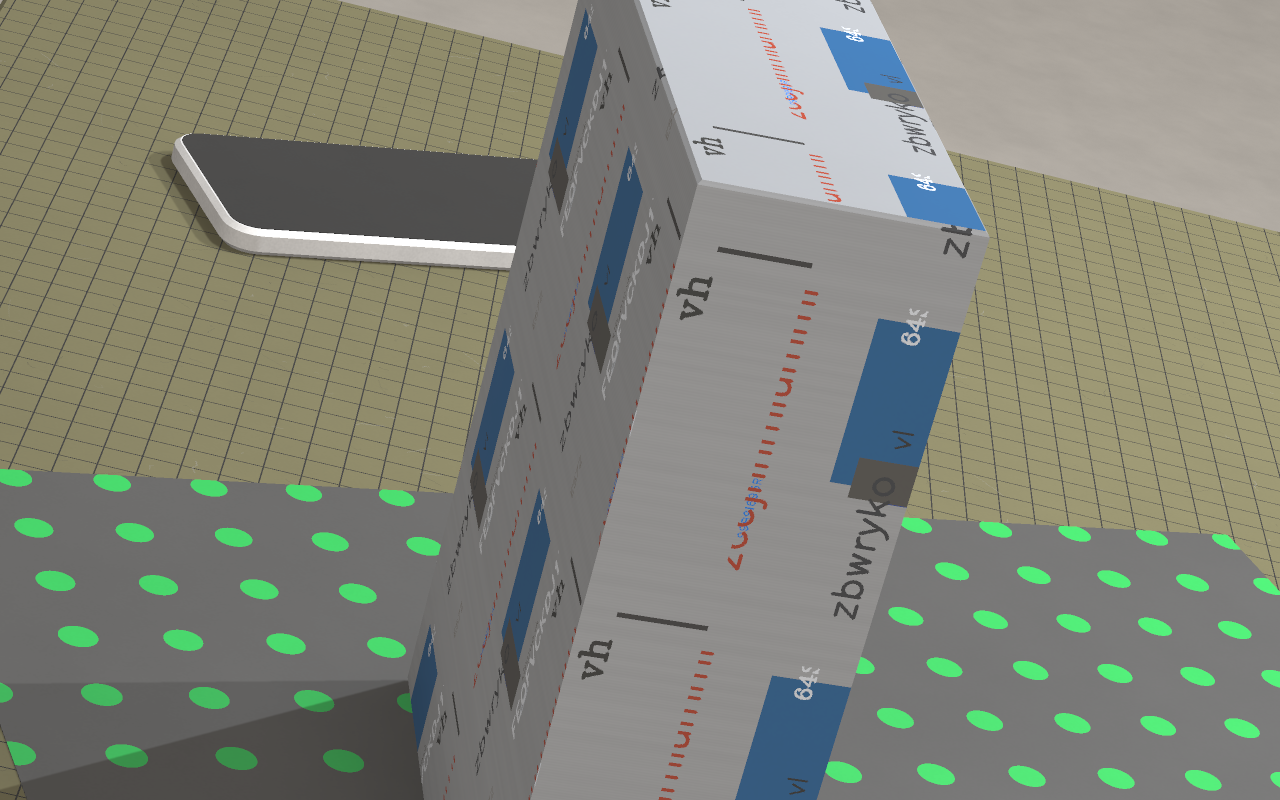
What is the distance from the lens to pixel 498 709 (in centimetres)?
78.2

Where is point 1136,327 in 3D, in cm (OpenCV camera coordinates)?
(16.0, -2.3, 121.9)

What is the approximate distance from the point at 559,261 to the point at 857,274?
0.388ft

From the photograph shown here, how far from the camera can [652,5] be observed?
76.4 cm

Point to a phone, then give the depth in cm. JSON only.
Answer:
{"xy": [357, 200], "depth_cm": 113.4}

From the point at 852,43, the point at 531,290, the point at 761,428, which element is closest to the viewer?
the point at 761,428

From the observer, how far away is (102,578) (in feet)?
2.971

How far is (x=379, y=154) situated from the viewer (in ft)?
3.843

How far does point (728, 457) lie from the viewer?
2.322 ft

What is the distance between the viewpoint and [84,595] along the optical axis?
89.6 centimetres

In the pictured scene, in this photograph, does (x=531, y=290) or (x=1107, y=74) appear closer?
(x=531, y=290)

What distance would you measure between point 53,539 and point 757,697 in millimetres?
249

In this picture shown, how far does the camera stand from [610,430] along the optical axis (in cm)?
72.0

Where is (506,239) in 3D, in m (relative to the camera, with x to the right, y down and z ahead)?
(-0.040, -0.048, 1.135)

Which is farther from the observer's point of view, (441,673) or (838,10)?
(441,673)

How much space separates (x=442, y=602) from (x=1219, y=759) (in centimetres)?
21.9

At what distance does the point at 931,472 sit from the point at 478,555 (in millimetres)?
273

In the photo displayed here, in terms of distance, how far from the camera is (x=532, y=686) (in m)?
0.752
